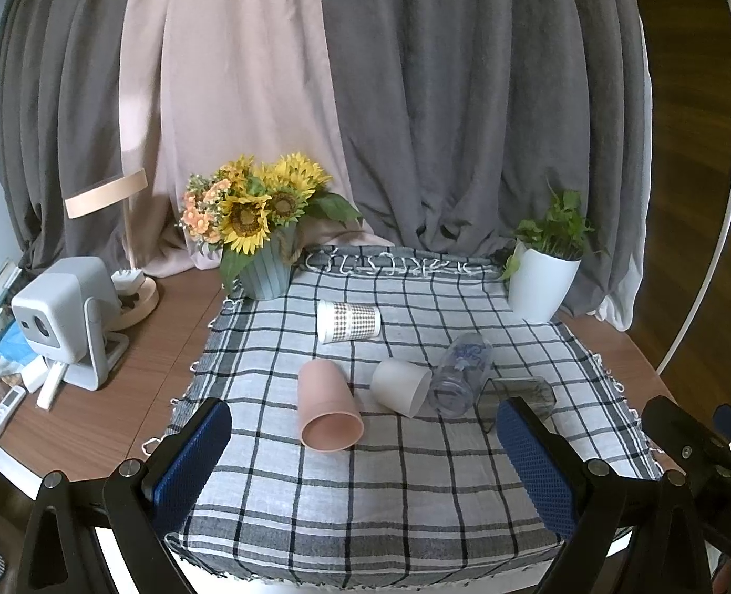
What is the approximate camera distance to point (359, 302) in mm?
618

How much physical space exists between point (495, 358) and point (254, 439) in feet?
1.277

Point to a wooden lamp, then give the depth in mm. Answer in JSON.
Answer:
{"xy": [108, 195], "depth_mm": 397}

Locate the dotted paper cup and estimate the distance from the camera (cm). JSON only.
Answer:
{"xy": [349, 320], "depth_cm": 49.4}

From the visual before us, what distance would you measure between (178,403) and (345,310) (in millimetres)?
288

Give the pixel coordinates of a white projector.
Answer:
(65,314)

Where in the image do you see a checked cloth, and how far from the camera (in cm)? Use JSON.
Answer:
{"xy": [394, 467], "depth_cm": 33.8}

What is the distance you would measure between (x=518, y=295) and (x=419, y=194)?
11.39 inches

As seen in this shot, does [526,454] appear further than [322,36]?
No

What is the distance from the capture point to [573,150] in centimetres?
50.0

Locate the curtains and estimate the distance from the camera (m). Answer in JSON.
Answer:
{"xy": [420, 109], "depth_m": 0.535}

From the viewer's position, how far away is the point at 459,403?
1.262ft

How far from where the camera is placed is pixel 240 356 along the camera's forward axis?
0.477m

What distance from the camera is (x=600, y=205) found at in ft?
1.678

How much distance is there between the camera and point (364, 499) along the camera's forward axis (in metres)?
0.302

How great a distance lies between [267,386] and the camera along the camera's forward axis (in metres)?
0.432

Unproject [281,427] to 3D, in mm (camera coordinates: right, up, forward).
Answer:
(-107, -164, 378)

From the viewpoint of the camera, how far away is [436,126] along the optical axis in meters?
0.553

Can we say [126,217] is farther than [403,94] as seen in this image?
Yes

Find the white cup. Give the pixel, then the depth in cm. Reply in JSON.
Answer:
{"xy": [402, 385], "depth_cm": 37.8}

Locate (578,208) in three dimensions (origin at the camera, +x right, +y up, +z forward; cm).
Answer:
(43.9, 18.7, 54.7)

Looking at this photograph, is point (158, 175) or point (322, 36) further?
point (158, 175)

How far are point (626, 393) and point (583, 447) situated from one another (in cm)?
18.8
